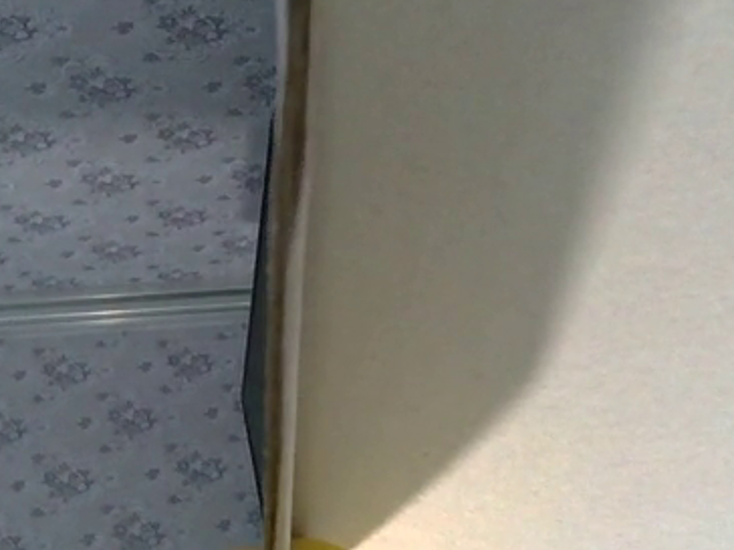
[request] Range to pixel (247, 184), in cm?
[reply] 70.8 cm
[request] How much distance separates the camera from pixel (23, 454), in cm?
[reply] 73.7 cm
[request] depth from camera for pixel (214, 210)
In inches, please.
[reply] 28.9 in
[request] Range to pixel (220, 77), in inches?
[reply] 23.0 in
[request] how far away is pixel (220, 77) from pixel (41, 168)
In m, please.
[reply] 0.178 m
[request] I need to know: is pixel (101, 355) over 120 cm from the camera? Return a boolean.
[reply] false
